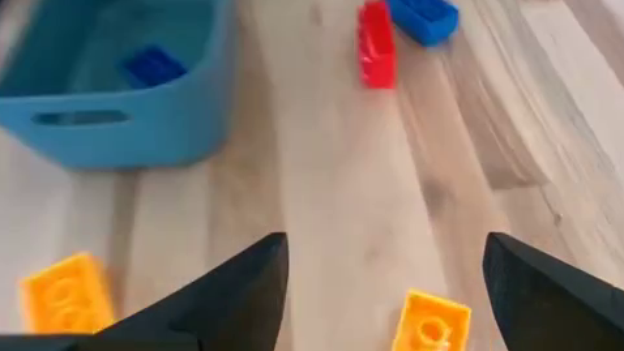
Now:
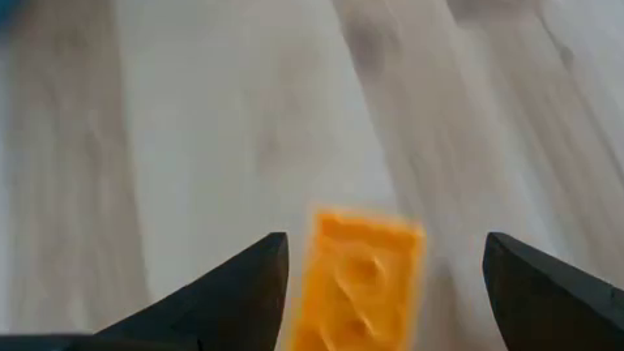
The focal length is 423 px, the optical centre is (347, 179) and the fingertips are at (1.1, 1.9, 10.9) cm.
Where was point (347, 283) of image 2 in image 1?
[425, 337]
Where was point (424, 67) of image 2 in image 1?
[470, 215]
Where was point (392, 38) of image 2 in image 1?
[451, 196]
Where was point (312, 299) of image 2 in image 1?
[404, 344]
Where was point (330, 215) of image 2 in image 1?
[415, 295]
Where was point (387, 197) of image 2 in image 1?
[442, 290]
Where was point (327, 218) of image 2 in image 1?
[413, 297]
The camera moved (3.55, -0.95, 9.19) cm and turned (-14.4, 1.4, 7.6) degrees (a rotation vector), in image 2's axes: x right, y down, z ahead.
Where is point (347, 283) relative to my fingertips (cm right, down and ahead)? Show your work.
Same point in image 1: (425, 337)
Lens distortion: small
Corrected for the turn = (425, 337) rotated by (14.4, -1.4, -7.6) degrees = (423, 214)
Shift in x = 423 − 347 = 76 px
Pixels from centre = 423 − 347 = 76 px
Depth = (focal length × move right − pixels from centre × move ahead) ÷ shift = (423 × 3.55 − 76 × 9.19) ÷ 76 = (1501.65 − 698.44) ÷ 76 = 803.21 ÷ 76 = 10.6 cm
Right of the camera = (x − centre x) × depth ÷ focal length = (347 − 347) × 10.6 ÷ 423 = 0.0 cm
Down from the camera = (y − centre y) × depth ÷ focal length = (283 − 179) × 10.6 ÷ 423 = 2.6 cm
Offset = (right, down, depth) − fingertips = (0.0, 2.6, 10.6) − (1.1, 1.9, 10.9) = (-1.1, 0.7, -0.3) cm
Between the fingers? yes
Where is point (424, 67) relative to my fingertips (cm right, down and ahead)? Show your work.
Same point in image 1: (470, 215)
Lens distortion: small
Corrected for the turn = (470, 215) rotated by (14.4, -1.4, -7.6) degrees = (457, 92)
Shift in x = 457 − 424 = 33 px
Pixels from centre = 457 − 347 = 110 px
Depth = (focal length × move right − pixels from centre × move ahead) ÷ shift = (423 × 3.55 − 110 × 9.19) ÷ 33 = (1501.65 − 1010.9) ÷ 33 = 490.75 ÷ 33 = 14.9 cm
Right of the camera = (x − centre x) × depth ÷ focal length = (424 − 347) × 14.9 ÷ 423 = 2.7 cm
Down from the camera = (y − centre y) × depth ÷ focal length = (67 − 179) × 14.9 ÷ 423 = -3.9 cm
Offset = (right, down, depth) − fingertips = (2.7, -3.9, 14.9) − (1.1, 1.9, 10.9) = (1.6, -5.8, 4.0) cm
Between the fingers? no
